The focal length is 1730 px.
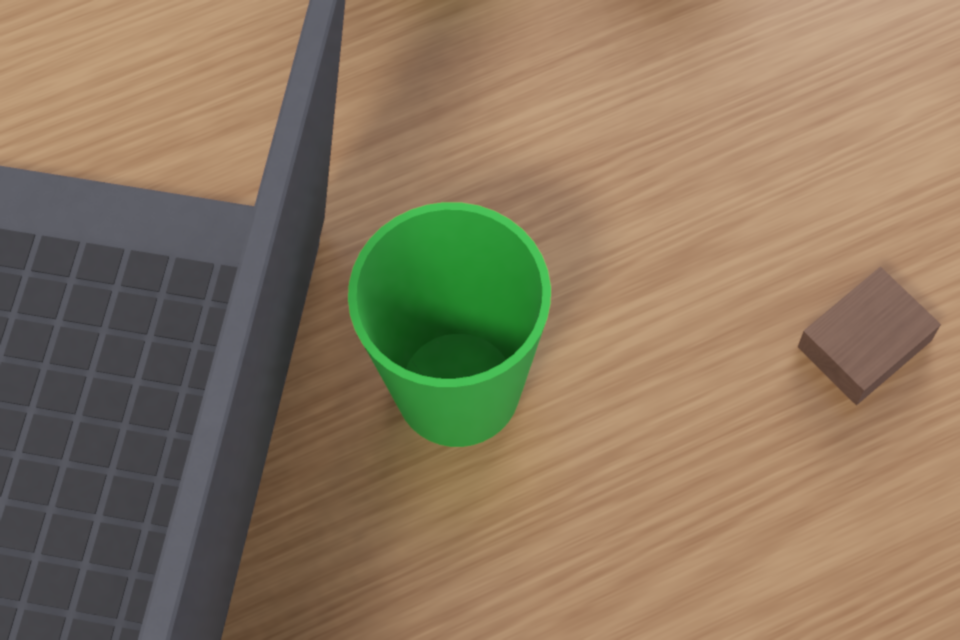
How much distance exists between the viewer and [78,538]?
0.661m

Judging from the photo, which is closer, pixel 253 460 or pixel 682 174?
pixel 253 460

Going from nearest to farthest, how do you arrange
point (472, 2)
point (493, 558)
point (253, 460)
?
1. point (253, 460)
2. point (493, 558)
3. point (472, 2)

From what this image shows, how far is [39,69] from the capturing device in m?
0.760

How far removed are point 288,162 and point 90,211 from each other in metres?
0.238

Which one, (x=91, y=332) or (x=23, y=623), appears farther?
(x=91, y=332)

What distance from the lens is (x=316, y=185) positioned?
62.3 cm

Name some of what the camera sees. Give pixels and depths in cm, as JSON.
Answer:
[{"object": "block", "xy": [868, 335], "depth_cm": 68.3}]

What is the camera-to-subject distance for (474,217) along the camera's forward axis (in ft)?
2.055

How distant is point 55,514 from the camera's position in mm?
665

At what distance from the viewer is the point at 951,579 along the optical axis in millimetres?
660

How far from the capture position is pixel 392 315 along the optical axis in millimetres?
661

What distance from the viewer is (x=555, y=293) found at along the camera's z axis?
0.712 metres

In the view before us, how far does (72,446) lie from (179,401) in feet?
0.146

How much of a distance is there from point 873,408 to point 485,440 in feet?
0.507

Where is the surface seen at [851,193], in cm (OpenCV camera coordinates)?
(15.6, -5.3, 72.7)

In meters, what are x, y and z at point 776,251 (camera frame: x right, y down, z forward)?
(0.123, -0.028, 0.717)

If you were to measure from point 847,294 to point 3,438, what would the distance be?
337mm
